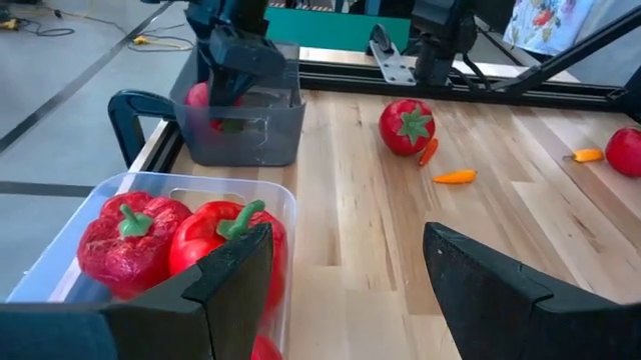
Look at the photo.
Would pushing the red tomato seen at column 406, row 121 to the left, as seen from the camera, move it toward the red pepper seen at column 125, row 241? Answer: Yes.
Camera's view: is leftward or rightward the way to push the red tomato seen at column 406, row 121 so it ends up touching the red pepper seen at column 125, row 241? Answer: Leftward.
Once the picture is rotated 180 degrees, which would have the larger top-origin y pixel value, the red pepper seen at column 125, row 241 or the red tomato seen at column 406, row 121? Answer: The red tomato.
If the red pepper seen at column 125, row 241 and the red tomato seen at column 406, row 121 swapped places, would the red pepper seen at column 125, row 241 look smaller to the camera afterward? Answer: Yes.
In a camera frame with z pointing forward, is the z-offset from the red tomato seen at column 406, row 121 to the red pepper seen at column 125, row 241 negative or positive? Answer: Negative.
